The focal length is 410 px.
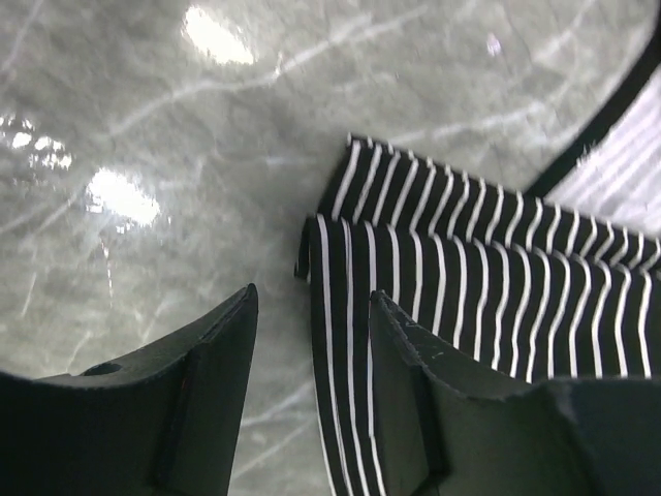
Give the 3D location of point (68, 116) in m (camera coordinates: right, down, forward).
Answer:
(-0.092, -0.047, 0.141)

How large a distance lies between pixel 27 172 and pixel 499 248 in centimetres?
19.6

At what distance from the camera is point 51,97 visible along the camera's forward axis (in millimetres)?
138

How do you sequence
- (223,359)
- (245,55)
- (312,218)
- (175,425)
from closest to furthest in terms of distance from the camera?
(175,425), (223,359), (245,55), (312,218)

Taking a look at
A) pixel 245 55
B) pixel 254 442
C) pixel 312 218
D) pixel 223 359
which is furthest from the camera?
pixel 254 442

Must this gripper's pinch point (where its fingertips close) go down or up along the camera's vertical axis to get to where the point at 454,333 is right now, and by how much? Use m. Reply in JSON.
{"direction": "down", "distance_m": 0.021}

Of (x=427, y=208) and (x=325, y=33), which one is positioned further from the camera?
(x=427, y=208)

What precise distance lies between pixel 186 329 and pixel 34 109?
0.101 metres

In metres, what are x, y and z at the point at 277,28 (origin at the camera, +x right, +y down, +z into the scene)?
(-0.019, -0.081, 0.146)

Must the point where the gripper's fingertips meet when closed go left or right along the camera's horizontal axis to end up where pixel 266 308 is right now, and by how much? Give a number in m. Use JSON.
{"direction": "left", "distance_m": 0.022}

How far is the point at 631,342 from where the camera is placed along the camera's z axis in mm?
220

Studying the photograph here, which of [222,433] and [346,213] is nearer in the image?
[222,433]

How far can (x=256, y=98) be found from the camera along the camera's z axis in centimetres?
15.3

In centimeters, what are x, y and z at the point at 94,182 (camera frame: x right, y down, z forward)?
(-8.8, -2.6, 15.0)

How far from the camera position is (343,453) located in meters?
0.215

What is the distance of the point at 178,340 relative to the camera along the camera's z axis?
9.3 centimetres

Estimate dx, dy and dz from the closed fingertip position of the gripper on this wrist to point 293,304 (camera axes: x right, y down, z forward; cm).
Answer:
(-1.0, 0.7, 3.8)

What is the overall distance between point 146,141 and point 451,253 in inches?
5.24

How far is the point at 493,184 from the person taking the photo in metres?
0.188

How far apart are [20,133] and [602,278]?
0.871 feet

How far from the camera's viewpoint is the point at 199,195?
6.32 inches

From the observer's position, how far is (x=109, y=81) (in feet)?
0.459

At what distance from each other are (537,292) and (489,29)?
12.2cm

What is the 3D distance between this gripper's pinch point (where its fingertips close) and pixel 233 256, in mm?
44

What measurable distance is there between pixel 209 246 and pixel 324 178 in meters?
0.056

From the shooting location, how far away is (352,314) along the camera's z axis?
17.9cm
